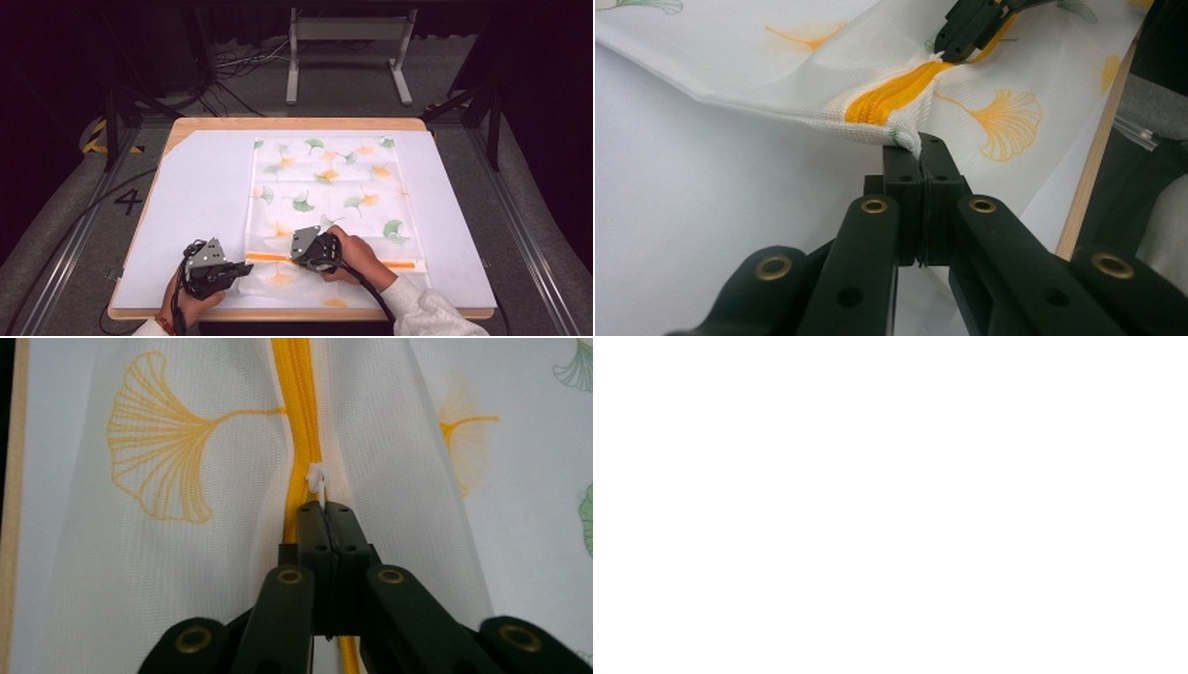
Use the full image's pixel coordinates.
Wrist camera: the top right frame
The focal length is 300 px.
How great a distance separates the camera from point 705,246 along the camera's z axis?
0.376 feet

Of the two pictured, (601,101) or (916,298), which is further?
(601,101)

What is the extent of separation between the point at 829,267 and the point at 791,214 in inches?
2.96

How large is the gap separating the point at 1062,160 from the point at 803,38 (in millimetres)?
169

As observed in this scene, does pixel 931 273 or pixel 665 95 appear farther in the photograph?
pixel 665 95

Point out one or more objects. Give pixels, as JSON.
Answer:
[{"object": "bunched zipper", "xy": [891, 98]}]

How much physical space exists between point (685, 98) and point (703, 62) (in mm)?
28

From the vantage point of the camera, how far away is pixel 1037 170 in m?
0.160

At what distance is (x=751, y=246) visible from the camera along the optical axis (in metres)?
0.117

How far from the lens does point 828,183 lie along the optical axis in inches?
5.41

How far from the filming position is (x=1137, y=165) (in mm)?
286

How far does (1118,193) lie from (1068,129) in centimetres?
13.1

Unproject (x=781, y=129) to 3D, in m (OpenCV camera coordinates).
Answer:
(-0.053, -0.019, 0.147)

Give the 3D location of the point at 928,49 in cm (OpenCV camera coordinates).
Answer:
(2.3, -7.3, 18.7)

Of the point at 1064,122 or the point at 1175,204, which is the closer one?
the point at 1064,122

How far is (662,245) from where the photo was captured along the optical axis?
11.3cm

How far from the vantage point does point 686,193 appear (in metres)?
0.125

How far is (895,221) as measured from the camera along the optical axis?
0.071 meters
